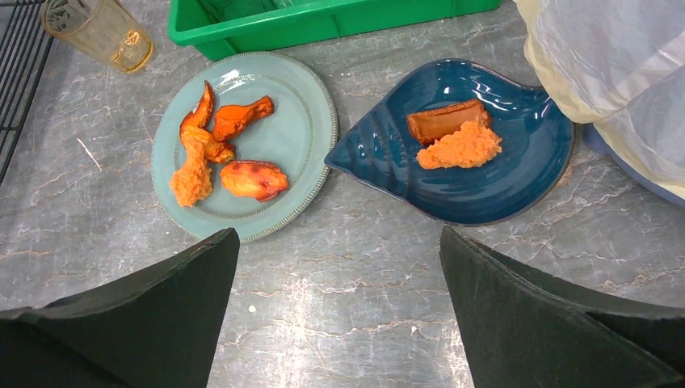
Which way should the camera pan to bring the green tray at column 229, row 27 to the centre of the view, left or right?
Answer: left
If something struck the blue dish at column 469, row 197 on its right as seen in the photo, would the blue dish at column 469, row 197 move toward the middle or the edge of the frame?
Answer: the middle
